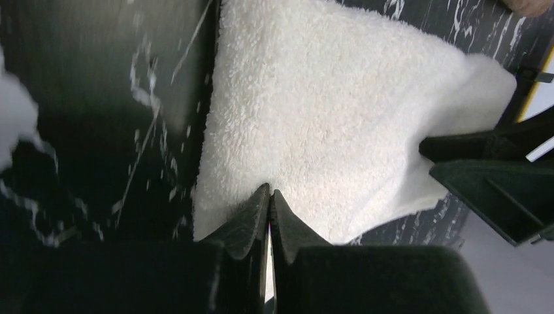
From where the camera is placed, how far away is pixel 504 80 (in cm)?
28.7

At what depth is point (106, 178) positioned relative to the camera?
9.9 cm

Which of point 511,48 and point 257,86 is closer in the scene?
point 257,86

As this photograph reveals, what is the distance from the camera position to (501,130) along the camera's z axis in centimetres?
24.8

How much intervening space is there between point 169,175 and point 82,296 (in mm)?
87

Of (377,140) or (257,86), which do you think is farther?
(377,140)

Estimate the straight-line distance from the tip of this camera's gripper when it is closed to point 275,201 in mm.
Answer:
25

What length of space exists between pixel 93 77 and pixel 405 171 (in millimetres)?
247

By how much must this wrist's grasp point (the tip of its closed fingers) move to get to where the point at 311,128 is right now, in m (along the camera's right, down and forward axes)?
(0.024, -0.036, 0.006)

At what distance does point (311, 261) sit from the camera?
33 millimetres

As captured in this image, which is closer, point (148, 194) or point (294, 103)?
point (148, 194)

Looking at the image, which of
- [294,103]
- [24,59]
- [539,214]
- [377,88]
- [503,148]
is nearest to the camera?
[24,59]

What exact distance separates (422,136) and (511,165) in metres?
0.07

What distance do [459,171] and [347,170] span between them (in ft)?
0.30

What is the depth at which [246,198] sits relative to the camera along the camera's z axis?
0.14 m

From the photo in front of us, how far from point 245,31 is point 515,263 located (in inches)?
31.49

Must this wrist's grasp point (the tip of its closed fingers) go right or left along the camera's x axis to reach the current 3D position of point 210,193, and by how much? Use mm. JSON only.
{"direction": "left", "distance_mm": 25}

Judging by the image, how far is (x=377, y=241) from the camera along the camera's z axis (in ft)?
1.00

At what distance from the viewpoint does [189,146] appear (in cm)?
11.5

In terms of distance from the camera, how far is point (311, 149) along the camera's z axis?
16.3 cm

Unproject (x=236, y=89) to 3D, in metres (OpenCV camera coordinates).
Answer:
(-0.014, -0.028, 0.114)

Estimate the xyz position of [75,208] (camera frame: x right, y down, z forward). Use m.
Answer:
(-0.067, 0.017, 0.096)

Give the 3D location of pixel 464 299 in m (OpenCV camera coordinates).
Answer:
(0.021, 0.015, 0.030)

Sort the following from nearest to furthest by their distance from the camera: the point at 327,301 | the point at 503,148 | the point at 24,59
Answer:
the point at 327,301 → the point at 24,59 → the point at 503,148

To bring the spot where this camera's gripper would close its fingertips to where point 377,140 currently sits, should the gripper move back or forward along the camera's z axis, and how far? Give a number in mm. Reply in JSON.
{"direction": "forward", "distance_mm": 55}

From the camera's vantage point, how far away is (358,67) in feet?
0.53

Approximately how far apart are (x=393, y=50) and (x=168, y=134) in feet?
0.47
